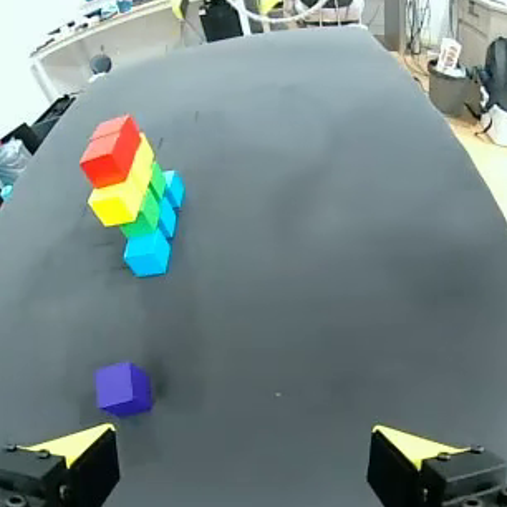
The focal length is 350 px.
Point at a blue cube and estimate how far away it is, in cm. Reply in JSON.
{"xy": [146, 254], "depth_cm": 29.2}
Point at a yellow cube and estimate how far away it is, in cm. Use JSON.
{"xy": [116, 204], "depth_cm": 25.3}
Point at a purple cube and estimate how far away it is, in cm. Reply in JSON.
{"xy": [123, 386], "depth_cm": 23.0}
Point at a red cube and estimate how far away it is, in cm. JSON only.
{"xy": [110, 154], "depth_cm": 22.9}
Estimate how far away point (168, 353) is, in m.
0.27
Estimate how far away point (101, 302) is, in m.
0.31
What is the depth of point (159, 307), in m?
0.29
